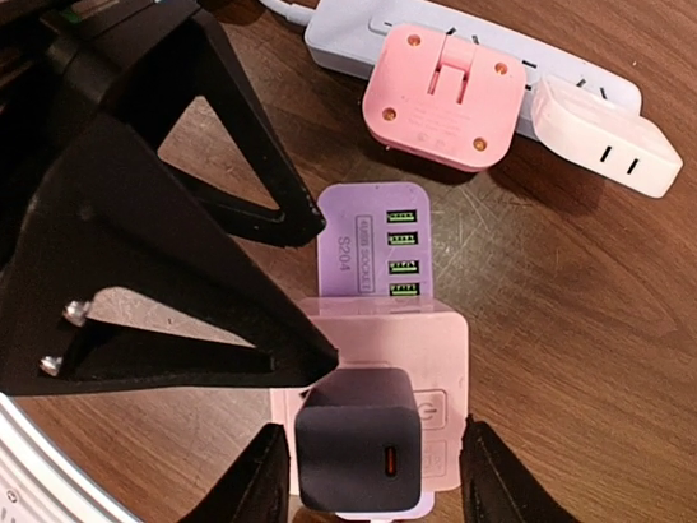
- If this photo were cut into a left photo and a right photo, which one, right or left, would the white plug seen at (x=589, y=130) mostly fit into? Return JSON.
- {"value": "right"}
- Asked to hand over the right-hand one of the two as seen in the picture, which would you give, the white plug seen at (x=589, y=130) or the pink adapter seen at (x=442, y=101)? Return JSON.
- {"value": "the white plug"}
